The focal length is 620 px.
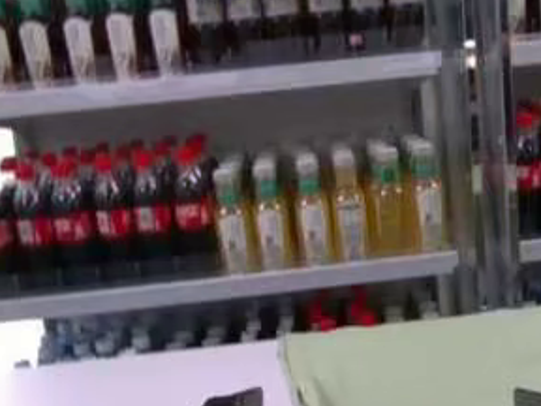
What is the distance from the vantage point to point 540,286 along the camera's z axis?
1.284m

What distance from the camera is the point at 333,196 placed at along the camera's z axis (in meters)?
1.143

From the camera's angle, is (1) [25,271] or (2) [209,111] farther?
(2) [209,111]

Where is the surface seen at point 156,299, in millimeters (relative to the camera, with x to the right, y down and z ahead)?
(-200, 175, 1139)

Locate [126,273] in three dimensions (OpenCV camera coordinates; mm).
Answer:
(-257, 130, 1168)

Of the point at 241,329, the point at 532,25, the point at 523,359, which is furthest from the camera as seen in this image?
the point at 241,329

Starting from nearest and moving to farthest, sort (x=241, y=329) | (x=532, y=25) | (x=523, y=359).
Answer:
(x=523, y=359) → (x=532, y=25) → (x=241, y=329)

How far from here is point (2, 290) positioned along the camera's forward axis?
1.189m

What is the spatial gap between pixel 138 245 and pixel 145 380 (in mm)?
634

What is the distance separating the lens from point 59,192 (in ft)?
3.781

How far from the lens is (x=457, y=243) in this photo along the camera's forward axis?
110.4 cm

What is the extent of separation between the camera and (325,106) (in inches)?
56.54

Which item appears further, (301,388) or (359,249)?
(359,249)

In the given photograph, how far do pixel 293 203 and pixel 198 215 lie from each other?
176 mm

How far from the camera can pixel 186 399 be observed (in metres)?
0.504

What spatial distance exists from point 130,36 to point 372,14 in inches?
16.75

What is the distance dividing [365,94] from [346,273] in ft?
1.641

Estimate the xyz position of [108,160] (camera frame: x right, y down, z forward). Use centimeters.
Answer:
(-29.0, -7.4, 118.6)

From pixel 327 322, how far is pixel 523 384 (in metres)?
0.743

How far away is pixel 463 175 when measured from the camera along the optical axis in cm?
105.3

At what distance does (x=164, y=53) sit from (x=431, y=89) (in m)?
0.623

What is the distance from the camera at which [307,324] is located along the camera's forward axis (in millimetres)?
1275

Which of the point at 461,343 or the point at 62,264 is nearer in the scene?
the point at 461,343
